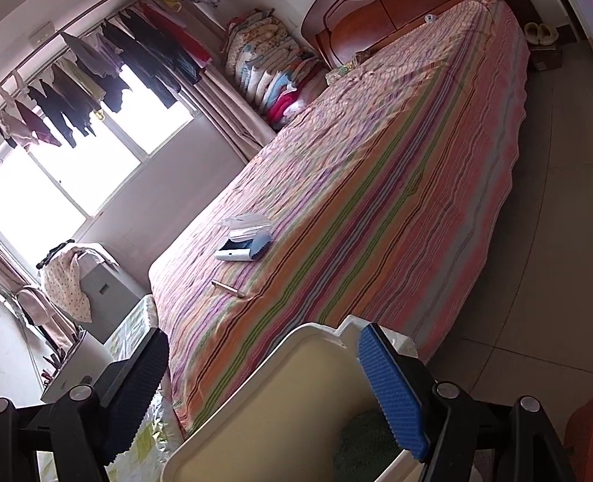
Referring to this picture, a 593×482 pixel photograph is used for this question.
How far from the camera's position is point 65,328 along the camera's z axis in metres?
1.504

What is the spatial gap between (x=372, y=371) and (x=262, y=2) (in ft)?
9.952

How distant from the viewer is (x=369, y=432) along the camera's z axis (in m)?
0.254

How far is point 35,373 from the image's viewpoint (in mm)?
1037

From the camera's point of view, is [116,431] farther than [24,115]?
No

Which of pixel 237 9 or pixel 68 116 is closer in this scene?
pixel 68 116

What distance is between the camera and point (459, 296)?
56.8 cm

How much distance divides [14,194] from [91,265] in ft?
4.132

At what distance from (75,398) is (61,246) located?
252.4cm

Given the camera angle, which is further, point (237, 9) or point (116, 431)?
point (237, 9)

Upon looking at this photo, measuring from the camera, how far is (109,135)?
2469 mm

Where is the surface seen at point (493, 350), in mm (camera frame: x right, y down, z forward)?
(413, 219, 527)

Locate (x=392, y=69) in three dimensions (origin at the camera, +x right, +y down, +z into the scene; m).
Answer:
(0.357, -0.609, 0.966)

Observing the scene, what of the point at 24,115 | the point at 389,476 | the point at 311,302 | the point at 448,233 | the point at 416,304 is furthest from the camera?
the point at 24,115

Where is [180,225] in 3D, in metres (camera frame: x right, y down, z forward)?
(-1.068, -0.147, 2.762)

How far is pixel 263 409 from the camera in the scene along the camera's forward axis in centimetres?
25.7

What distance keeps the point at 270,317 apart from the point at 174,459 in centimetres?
21.7

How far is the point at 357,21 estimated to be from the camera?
1.757 metres

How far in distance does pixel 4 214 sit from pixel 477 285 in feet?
10.975

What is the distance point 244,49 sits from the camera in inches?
89.80

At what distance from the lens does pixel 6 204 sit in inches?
76.14

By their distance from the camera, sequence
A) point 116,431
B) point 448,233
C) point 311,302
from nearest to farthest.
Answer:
point 116,431, point 311,302, point 448,233

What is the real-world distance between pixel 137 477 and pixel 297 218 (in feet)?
1.416
